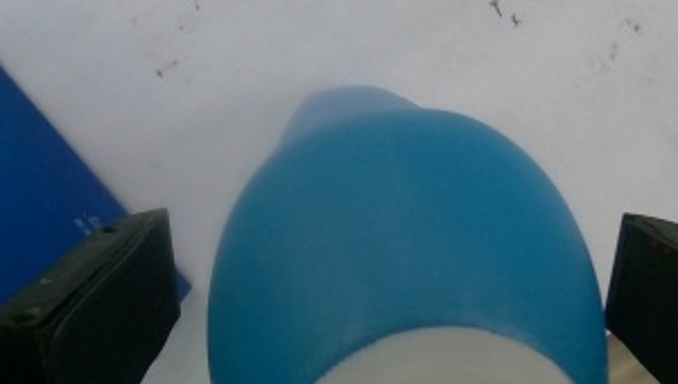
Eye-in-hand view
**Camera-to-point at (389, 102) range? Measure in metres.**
0.209 metres

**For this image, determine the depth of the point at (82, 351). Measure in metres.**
0.068 metres

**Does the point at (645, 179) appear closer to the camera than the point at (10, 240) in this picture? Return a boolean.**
false

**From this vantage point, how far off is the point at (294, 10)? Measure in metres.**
0.205 metres

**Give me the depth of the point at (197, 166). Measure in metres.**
0.216 metres

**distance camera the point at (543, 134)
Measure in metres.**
0.221 metres

